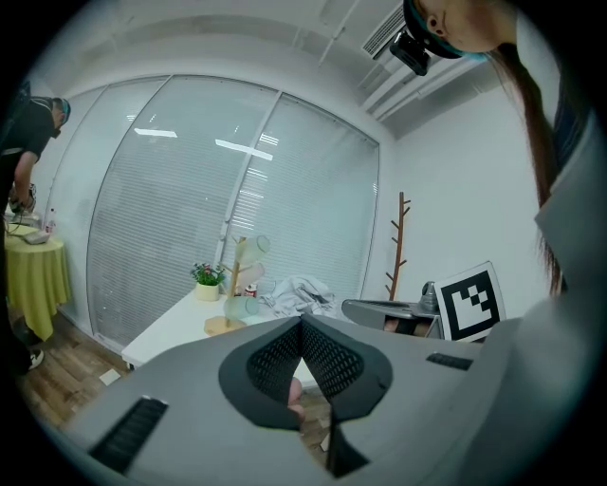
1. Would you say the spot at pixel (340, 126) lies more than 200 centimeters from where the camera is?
No
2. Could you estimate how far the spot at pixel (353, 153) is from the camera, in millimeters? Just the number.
1119
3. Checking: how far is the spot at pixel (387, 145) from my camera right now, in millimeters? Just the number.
1289
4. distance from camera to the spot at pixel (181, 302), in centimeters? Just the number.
48.9
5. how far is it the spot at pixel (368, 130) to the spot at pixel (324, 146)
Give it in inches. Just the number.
26.4
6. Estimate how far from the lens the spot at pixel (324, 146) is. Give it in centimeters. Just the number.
102.0
